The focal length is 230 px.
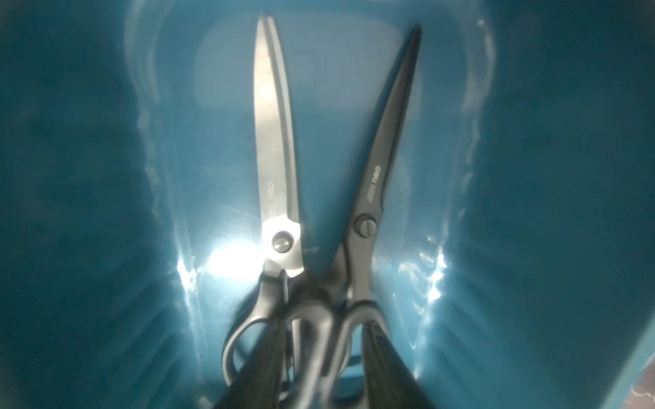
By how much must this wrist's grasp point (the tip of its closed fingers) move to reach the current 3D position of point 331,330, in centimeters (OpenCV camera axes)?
(0.4, 0.2, 0.5)

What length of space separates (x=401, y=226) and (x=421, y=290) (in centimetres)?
3.9

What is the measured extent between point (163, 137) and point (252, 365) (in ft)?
0.275

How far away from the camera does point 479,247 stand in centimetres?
10.6

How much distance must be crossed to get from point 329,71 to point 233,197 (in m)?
0.063

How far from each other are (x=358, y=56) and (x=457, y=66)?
41 mm

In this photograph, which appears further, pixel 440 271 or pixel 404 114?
pixel 440 271

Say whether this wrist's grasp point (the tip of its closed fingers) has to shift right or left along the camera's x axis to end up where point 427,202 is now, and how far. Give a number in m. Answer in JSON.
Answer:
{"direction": "right", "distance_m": 0.050}

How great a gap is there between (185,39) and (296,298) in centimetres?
10.1

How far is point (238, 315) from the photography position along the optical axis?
11.9 cm

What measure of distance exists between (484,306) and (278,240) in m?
0.098

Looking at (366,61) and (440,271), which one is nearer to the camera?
(366,61)

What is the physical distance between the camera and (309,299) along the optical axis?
0.097m

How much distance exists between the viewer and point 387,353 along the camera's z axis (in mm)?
73

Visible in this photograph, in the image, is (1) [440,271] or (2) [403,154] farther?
(1) [440,271]

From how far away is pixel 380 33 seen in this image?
0.086 meters

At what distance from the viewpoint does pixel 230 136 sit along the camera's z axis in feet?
0.305

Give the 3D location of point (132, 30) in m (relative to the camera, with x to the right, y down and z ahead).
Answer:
(-0.065, -0.055, 0.079)

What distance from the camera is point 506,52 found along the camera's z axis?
0.289ft

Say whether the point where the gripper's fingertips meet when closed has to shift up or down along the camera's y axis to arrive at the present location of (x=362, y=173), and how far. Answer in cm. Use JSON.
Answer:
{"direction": "up", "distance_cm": 6.2}

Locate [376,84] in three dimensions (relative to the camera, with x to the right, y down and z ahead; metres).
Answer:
(0.022, -0.044, 0.092)

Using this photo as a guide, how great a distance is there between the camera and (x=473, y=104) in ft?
0.320

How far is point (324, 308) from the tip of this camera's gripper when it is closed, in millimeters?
9

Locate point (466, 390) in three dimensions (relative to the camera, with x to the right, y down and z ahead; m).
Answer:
(0.073, 0.088, 0.115)

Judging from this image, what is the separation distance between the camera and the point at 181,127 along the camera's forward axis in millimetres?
90
